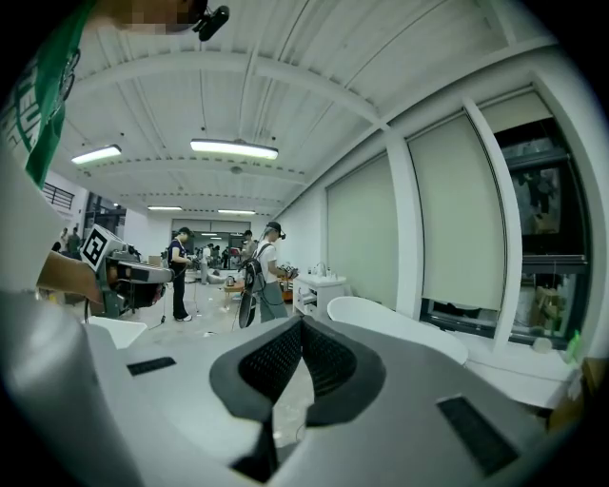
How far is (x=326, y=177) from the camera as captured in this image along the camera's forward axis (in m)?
2.570

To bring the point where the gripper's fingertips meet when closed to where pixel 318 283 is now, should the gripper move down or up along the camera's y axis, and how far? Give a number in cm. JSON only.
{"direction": "down", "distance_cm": 45.0}

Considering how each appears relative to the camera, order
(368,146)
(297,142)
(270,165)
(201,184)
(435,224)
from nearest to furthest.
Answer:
(435,224) < (368,146) < (297,142) < (270,165) < (201,184)

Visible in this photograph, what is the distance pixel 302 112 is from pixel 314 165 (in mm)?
1198

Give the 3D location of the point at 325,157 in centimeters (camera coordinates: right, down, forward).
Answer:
(37.2, -157.6, 228.2)

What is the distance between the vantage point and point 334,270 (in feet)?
8.671

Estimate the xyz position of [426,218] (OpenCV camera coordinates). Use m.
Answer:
(1.271, -0.297, 1.221)

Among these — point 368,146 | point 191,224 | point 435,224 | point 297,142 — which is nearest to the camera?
point 435,224

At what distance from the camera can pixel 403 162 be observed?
1.261m

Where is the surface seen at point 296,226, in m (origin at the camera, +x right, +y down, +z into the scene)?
(-0.228, -0.538, 3.864)

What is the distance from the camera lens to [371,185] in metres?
1.895

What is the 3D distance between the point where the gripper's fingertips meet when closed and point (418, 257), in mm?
1569

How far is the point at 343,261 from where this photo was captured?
2452mm

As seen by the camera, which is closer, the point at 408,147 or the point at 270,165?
the point at 408,147

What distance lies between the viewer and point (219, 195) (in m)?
3.837

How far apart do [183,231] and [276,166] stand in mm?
2099

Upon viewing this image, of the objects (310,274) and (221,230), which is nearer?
(310,274)

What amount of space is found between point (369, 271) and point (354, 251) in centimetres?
42.0

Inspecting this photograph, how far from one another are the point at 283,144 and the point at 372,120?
4.398 feet

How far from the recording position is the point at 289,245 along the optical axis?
4280mm

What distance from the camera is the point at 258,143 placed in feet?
6.231

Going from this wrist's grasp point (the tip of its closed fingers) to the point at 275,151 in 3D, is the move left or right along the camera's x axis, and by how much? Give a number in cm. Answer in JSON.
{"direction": "left", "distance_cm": 39.0}

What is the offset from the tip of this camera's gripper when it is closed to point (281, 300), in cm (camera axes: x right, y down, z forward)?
(-26.8, 57.1, 150.2)

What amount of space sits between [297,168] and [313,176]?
37.1 cm

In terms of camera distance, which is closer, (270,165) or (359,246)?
(359,246)

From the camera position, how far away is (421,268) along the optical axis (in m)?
1.223

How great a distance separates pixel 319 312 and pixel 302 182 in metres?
2.518
